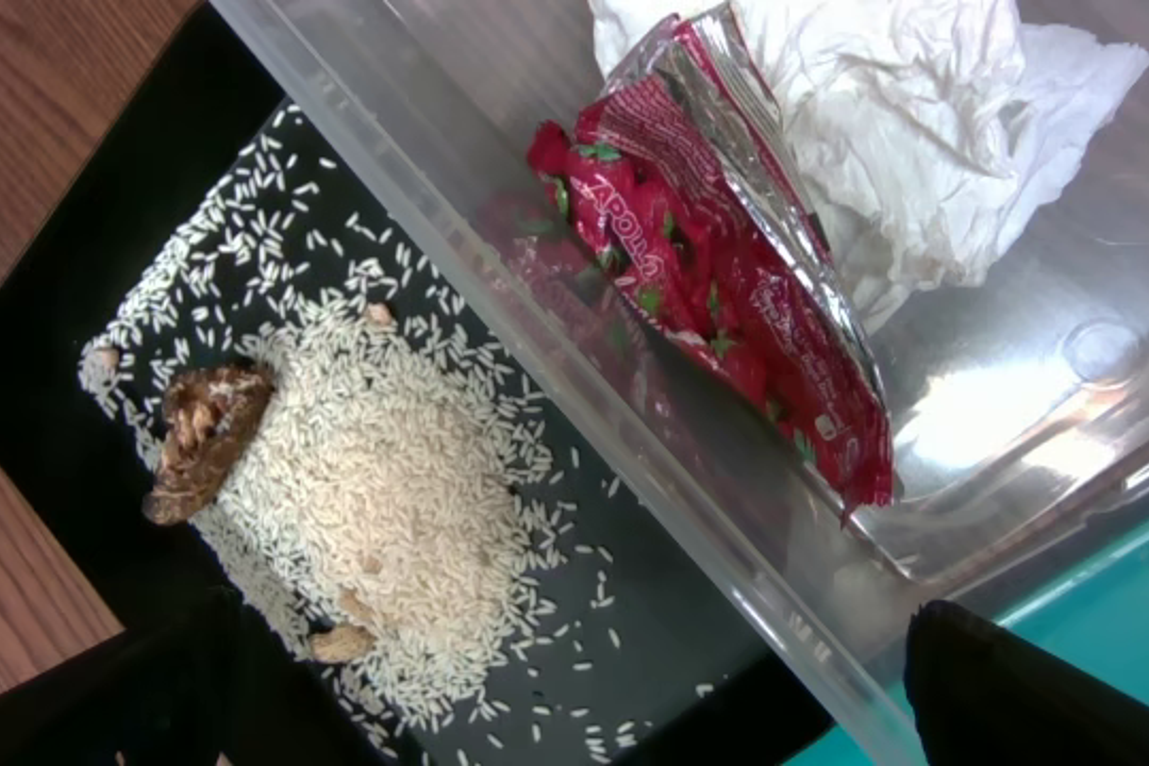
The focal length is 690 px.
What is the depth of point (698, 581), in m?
0.222
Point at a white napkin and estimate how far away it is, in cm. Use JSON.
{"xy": [945, 98], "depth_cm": 16.1}
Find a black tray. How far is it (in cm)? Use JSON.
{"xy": [207, 96], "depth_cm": 22.5}
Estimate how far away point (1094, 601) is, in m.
0.191
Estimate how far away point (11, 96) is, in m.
0.277
